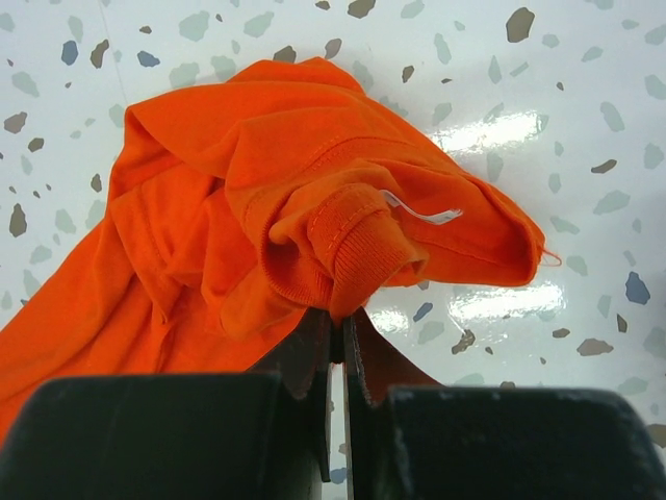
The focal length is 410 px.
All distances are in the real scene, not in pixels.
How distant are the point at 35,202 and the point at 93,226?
0.156 feet

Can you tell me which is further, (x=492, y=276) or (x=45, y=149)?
(x=45, y=149)

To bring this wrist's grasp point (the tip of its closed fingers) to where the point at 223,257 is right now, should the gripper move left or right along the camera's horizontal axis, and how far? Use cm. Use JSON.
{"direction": "left", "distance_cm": 6.3}

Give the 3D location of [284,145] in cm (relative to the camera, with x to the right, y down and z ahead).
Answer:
(-2.6, -5.0, 18.5)

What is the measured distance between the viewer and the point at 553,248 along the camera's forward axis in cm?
25.1

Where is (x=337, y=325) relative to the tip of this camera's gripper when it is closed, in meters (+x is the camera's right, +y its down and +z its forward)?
(0.000, 0.003, -0.027)

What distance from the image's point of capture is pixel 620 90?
230 millimetres

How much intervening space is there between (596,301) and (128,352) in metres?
0.31

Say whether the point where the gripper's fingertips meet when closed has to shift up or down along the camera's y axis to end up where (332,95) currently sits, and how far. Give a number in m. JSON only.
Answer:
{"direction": "up", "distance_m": 0.102}

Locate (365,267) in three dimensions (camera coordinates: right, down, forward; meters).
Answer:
(0.007, 0.003, 0.121)

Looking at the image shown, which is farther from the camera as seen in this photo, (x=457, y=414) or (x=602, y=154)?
(x=602, y=154)

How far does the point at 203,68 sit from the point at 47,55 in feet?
0.37

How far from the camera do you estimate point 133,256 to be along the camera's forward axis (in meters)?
0.24

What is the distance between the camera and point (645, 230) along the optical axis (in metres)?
0.24

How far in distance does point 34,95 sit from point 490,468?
35.9 cm

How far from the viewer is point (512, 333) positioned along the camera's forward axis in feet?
0.86

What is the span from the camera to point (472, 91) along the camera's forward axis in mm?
241

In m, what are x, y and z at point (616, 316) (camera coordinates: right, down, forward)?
(0.171, 0.037, 0.252)

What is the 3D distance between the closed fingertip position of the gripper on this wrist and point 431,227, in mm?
79

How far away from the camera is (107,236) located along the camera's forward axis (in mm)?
254

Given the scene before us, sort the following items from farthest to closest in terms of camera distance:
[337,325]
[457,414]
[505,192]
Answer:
[505,192]
[337,325]
[457,414]

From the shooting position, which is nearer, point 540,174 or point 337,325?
point 337,325

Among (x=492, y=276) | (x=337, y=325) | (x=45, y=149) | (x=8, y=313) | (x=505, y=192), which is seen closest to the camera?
(x=337, y=325)

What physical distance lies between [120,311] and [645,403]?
13.87 inches

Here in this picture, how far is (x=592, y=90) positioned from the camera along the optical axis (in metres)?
0.23

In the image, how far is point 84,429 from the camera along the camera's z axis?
3.1 centimetres

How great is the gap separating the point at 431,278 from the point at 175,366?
0.20m
